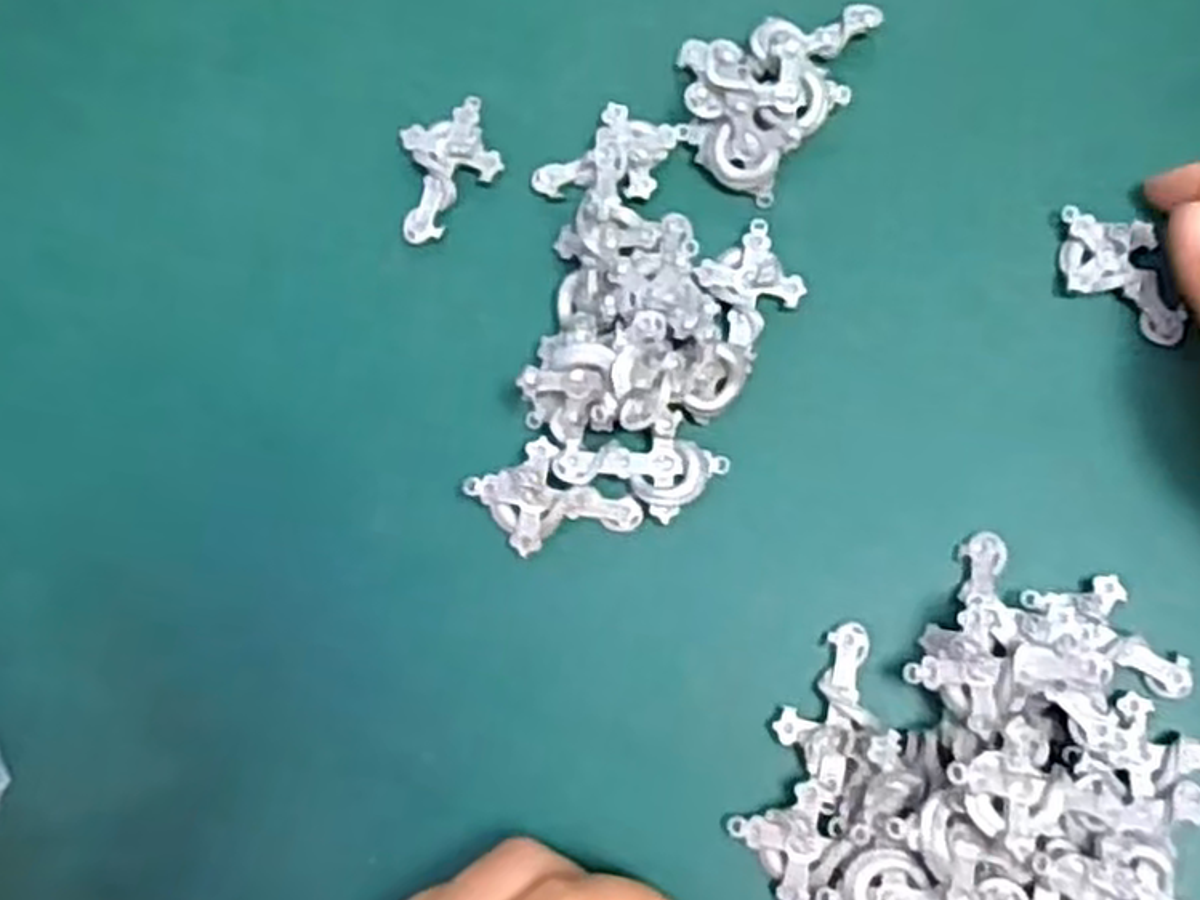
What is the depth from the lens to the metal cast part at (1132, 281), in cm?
35.5
